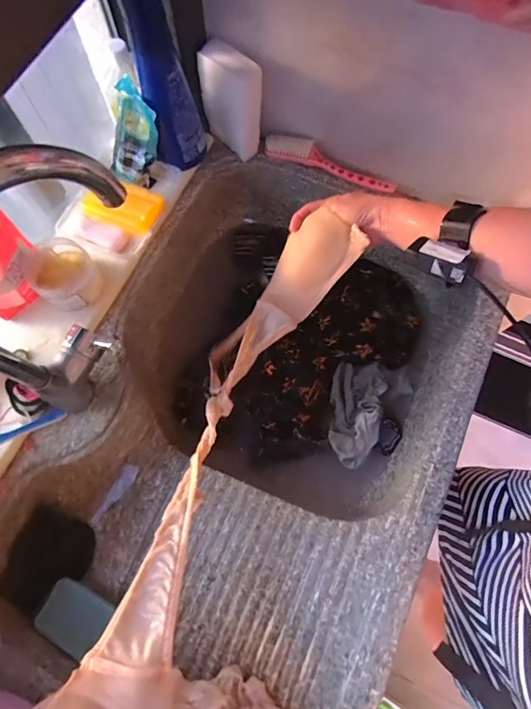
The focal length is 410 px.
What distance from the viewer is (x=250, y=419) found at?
2.297 ft

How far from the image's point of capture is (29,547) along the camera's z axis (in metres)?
0.58

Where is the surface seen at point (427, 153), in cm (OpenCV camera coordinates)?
(23.5, -29.1, 59.6)

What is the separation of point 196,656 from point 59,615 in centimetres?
18.1

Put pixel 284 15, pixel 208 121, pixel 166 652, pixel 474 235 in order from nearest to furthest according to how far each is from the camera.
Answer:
pixel 166 652, pixel 474 235, pixel 284 15, pixel 208 121

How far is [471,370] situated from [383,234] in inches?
9.08

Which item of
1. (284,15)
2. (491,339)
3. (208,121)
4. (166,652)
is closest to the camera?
(166,652)

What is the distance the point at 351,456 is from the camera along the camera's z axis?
0.68m

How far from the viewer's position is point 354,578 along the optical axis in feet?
1.70

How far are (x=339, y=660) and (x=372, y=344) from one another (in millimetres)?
459

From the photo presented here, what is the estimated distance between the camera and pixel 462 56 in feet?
1.50

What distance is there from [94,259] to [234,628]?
1.746 feet

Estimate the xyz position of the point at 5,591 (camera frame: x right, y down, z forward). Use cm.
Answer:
(-34.3, 31.2, 54.1)

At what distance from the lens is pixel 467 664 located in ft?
1.60

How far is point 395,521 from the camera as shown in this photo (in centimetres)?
53.0

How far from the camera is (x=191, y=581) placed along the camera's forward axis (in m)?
0.56

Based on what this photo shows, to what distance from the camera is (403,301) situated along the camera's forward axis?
761mm

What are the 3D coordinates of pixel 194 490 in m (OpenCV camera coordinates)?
(-0.080, 0.153, 0.461)

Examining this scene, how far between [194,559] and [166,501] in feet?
0.30

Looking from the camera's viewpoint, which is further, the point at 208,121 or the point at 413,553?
the point at 208,121

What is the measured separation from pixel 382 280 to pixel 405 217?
0.27 meters

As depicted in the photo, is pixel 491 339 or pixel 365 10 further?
pixel 491 339
